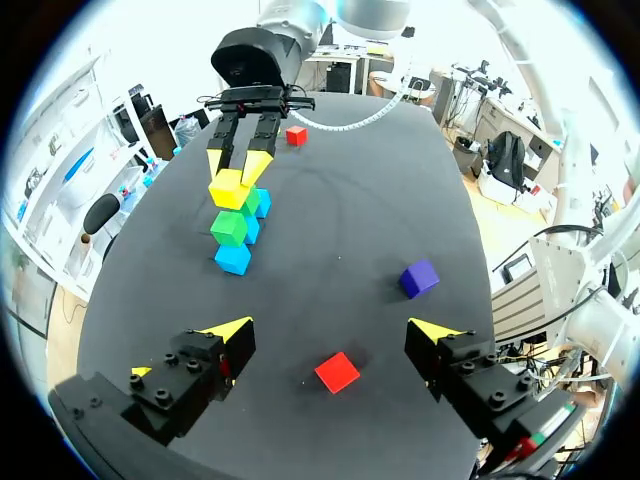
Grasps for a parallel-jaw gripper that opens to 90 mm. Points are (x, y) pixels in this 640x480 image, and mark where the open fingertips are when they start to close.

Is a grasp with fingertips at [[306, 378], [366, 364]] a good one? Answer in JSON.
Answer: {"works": true}

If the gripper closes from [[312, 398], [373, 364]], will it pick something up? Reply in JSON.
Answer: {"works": true}

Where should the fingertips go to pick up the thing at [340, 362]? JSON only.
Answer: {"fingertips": [[314, 386], [357, 356]]}

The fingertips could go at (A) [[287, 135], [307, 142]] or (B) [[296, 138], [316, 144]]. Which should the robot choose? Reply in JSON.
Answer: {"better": "A", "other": "finger_hits_object"}

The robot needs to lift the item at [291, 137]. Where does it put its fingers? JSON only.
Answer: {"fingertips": [[280, 136], [311, 143]]}

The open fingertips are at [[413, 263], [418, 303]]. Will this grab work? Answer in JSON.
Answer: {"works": true}

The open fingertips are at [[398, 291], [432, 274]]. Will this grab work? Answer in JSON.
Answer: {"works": true}

